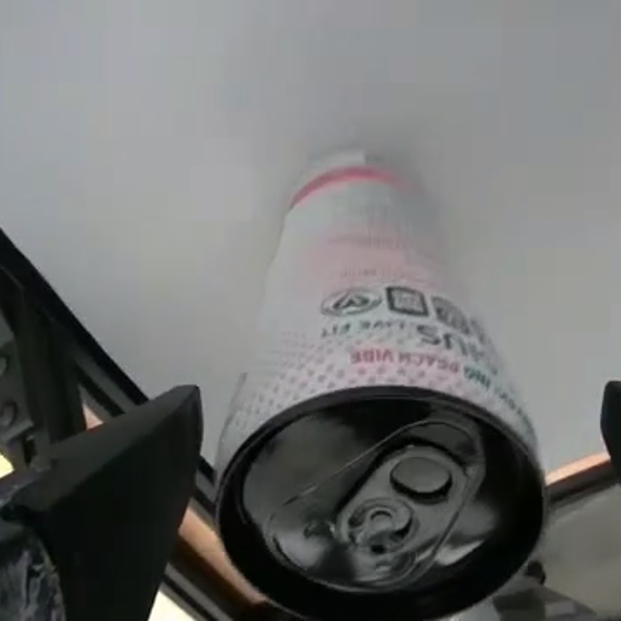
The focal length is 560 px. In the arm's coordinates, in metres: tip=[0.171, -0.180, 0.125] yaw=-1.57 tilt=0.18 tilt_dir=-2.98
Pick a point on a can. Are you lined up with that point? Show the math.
Can: at (382, 482)
Spot straight below the gripper: (390, 412)
Offset right in the image: about -0.003 m
Offset up in the image: about 0.003 m
Image right, in the arm's axes = (cos(yaw), sin(yaw)) = (cos(-1.57), sin(-1.57)) = (0.001, -1.000)
Image up, in the arm's axes = (-sin(yaw), cos(yaw)) = (1.000, 0.001)
Move = offset right * image right + offset up * image up = -0.003 * (0.001, -1.000) + 0.003 * (1.000, 0.001) = (0.003, 0.003) m
Target = tip + move = (0.171, -0.180) + (0.003, 0.003) = (0.174, -0.177) m
Length of the move = sqrt(0.003^2 + 0.003^2) = 0.004 m
Lined up (within 0.02 m)? 0.004 < 0.02, so yes
